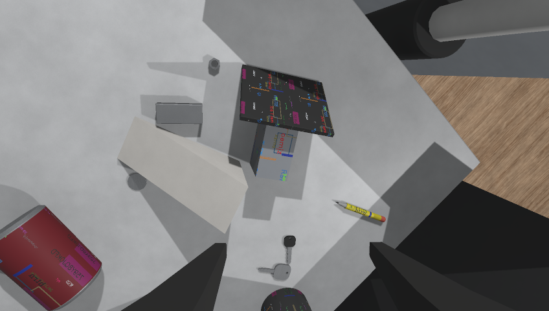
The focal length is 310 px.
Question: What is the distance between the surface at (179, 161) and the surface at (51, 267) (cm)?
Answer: 19 cm

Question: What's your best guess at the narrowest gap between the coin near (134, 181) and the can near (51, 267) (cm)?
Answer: 9 cm

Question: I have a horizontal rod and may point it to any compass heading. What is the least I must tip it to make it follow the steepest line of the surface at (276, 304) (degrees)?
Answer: 89°

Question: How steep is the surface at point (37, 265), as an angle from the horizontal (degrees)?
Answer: 19°

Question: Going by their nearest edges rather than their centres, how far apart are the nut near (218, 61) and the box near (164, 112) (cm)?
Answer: 5 cm

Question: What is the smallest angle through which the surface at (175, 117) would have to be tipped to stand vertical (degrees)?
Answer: 90°

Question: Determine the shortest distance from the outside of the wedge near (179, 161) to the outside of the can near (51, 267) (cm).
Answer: 10 cm

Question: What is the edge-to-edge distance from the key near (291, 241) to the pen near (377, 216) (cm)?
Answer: 8 cm

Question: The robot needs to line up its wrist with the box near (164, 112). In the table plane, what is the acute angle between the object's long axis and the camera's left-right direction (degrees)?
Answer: 3°

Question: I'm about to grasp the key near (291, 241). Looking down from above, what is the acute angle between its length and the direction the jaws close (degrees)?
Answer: 87°

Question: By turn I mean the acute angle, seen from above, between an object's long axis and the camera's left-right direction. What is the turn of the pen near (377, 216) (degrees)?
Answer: 24°

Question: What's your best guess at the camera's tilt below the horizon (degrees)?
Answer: 71°

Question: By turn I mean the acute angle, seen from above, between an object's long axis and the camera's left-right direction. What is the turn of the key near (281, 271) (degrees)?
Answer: 15°

